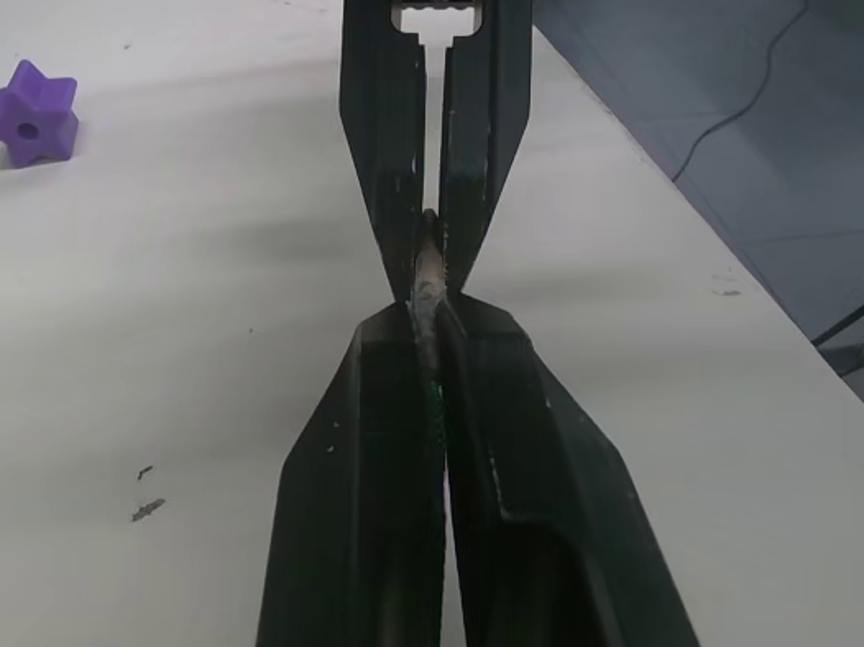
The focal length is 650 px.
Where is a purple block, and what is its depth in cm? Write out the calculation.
Pixel: (28, 114)
Edges: (14, 164), (48, 79)
Size in pixels = √((48 − 14)² + (164 − 79)²) = 92 px
Actual size ≈ 3.7 cm
Distance from the camera = focal length × actual size ÷ size in pixels = 650 × 3.7 ÷ 92 = 26.1 cm
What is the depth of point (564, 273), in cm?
18.9
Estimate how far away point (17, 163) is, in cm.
25.5
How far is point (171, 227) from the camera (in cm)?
22.0
